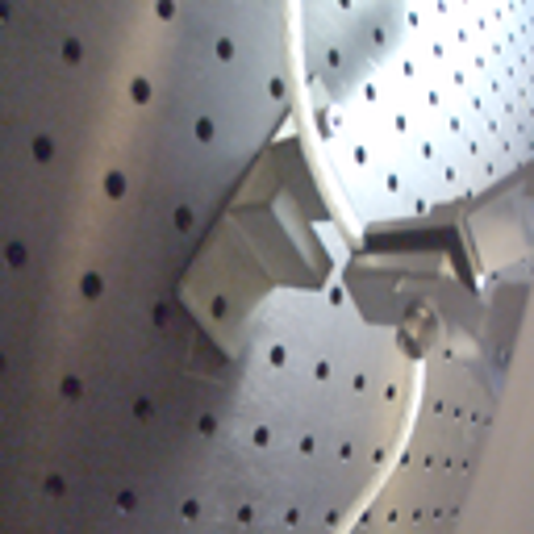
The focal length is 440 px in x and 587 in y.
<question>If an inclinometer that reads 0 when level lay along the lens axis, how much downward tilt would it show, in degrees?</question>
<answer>54</answer>
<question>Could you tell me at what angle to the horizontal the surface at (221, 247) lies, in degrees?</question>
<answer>2</answer>
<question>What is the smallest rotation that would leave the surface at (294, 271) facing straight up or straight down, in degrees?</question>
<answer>87</answer>
